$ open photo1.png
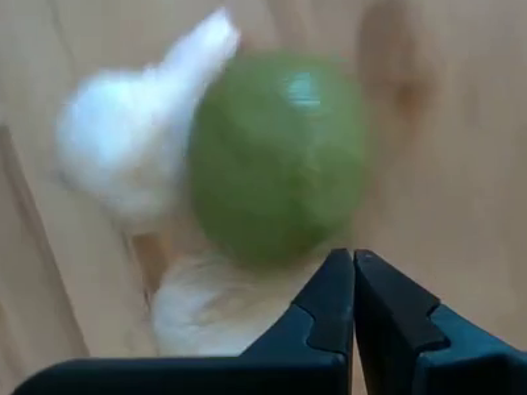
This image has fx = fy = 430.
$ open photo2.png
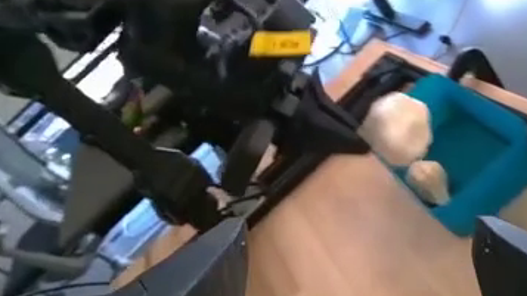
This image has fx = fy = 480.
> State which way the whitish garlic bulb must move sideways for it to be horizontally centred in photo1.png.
Right.
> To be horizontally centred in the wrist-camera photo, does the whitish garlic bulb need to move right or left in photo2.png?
Left.
